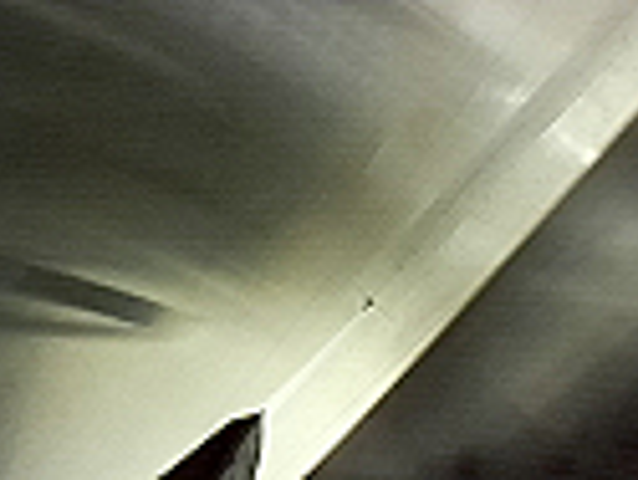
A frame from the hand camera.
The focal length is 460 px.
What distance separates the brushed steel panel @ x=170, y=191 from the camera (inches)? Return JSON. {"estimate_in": 4.0}
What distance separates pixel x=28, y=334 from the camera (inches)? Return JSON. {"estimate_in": 4.0}
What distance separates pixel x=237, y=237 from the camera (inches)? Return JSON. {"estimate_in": 5.1}
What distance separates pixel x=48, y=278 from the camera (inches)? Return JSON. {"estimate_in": 3.7}
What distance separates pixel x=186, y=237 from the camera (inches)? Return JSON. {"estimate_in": 4.5}
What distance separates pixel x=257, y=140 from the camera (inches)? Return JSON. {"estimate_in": 4.2}
